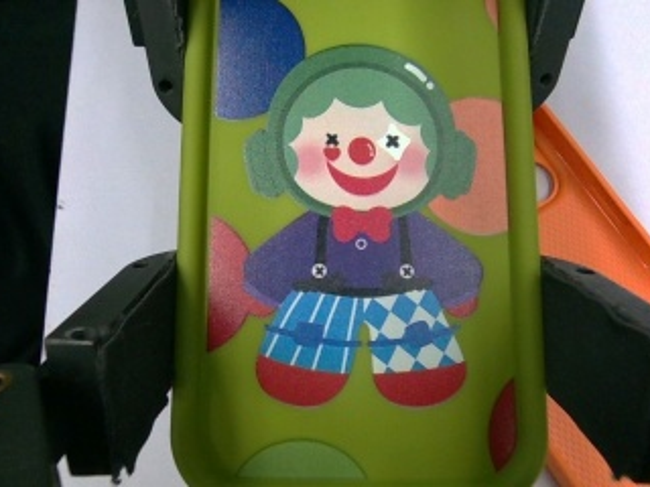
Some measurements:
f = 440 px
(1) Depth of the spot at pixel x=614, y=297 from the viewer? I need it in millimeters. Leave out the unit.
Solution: 69
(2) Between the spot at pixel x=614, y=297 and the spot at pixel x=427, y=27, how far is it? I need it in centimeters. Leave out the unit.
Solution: 5.8
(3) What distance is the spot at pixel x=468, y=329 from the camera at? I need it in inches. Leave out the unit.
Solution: 3.1
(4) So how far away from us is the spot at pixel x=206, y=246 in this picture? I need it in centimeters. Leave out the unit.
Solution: 7.7
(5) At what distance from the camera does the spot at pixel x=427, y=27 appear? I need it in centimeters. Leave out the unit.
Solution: 8.5
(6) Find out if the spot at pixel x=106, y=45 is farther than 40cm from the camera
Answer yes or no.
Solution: no
